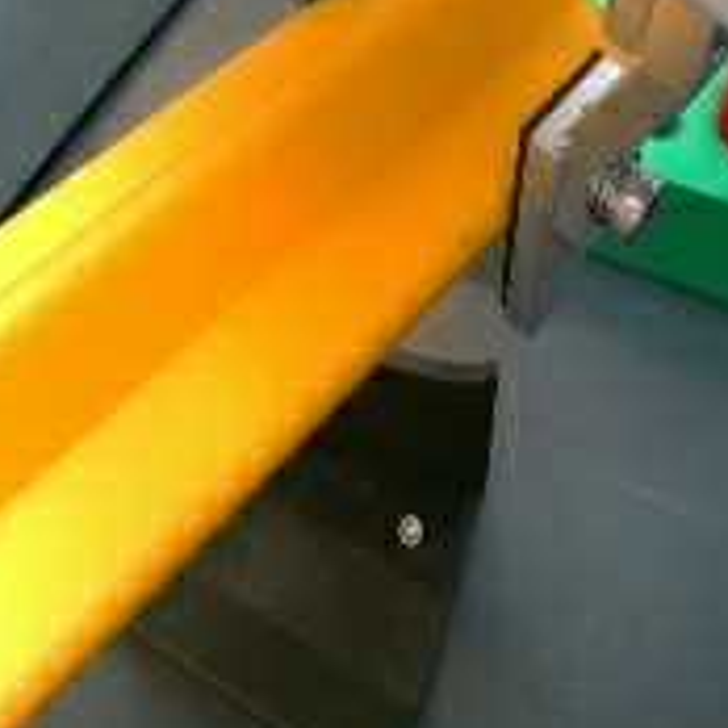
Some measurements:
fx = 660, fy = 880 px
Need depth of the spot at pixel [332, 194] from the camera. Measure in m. From the lens, the spot at pixel [332, 194] is about 0.129 metres away.
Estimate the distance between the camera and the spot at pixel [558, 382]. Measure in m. Looking through the camera, the spot at pixel [558, 382] is about 0.301 metres away.
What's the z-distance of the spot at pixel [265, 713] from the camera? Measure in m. The distance from the camera to the spot at pixel [265, 713] is 0.221 metres.
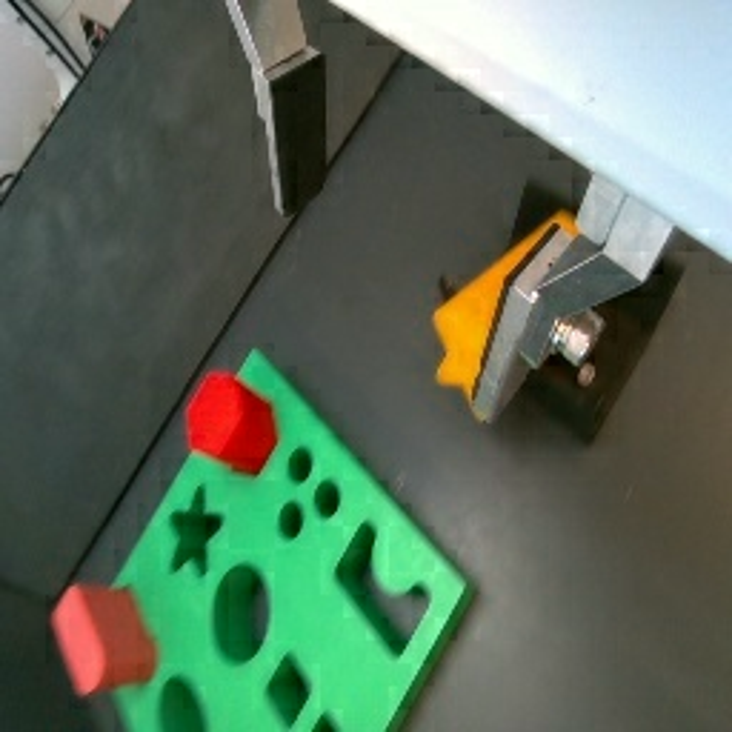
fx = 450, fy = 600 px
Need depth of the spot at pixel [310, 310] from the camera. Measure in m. From the lens, the spot at pixel [310, 310] is about 0.446 metres away.
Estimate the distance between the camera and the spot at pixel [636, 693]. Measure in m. Looking through the camera, the spot at pixel [636, 693] is about 0.274 metres away.
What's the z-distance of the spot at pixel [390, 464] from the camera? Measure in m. The distance from the camera to the spot at pixel [390, 464] is 0.373 metres.
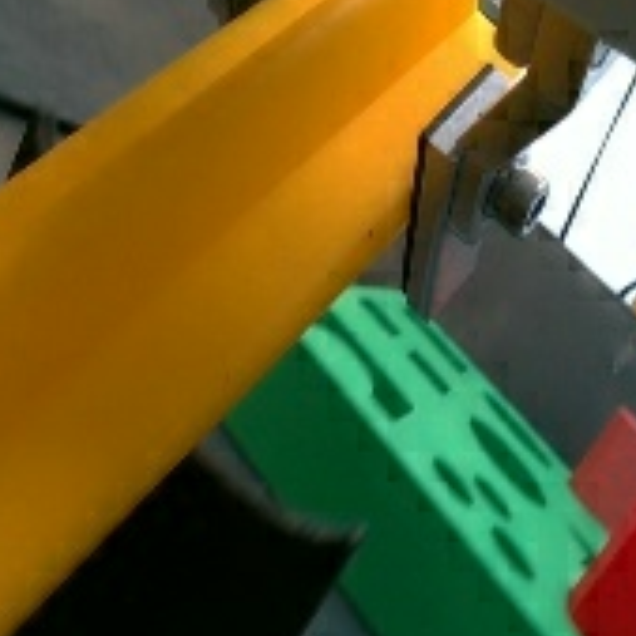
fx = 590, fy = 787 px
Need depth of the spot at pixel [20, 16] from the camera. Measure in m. From the lens, the spot at pixel [20, 16] is about 0.344 metres away.
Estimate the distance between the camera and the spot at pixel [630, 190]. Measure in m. Looking through the camera, the spot at pixel [630, 190] is about 2.211 metres away.
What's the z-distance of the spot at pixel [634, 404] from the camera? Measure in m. The distance from the camera to the spot at pixel [634, 404] is 0.483 metres.
